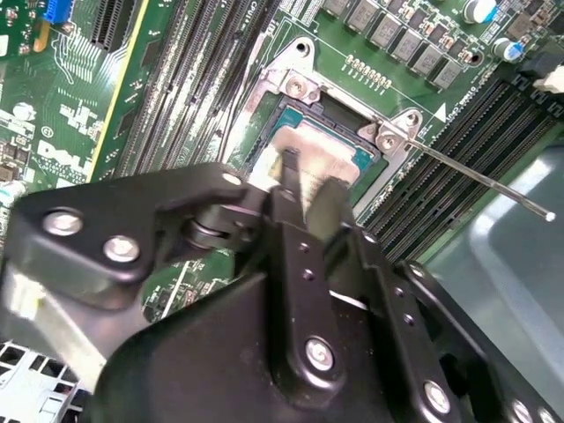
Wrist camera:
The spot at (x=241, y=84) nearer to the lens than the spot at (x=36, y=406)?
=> yep
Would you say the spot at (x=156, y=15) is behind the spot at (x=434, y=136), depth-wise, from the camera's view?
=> nope
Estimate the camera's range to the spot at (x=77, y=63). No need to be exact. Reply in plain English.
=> Roughly 14cm.
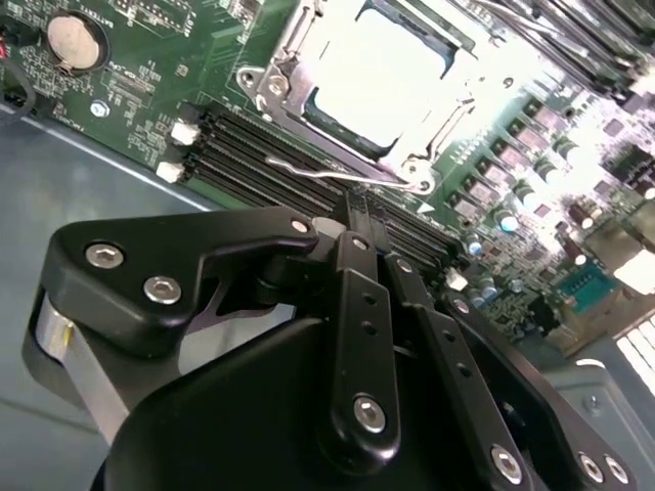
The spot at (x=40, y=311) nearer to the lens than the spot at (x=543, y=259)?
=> yep
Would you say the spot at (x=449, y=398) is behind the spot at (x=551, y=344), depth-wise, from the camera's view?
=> nope
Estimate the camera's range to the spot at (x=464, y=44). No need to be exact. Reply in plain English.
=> Roughly 16cm.
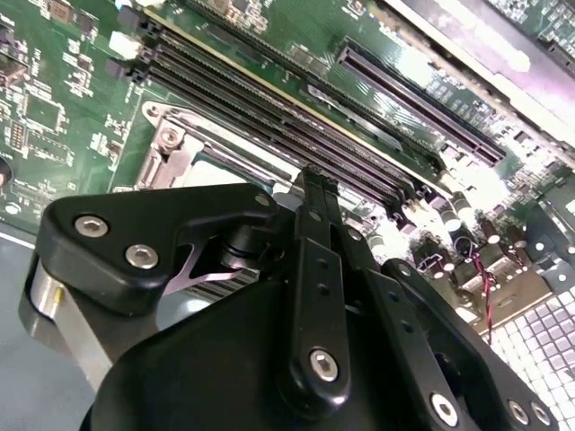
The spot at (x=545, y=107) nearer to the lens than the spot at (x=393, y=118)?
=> yep
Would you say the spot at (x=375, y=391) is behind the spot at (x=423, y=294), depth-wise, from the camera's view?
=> nope
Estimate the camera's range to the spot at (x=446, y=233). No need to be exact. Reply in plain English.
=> Roughly 20cm.
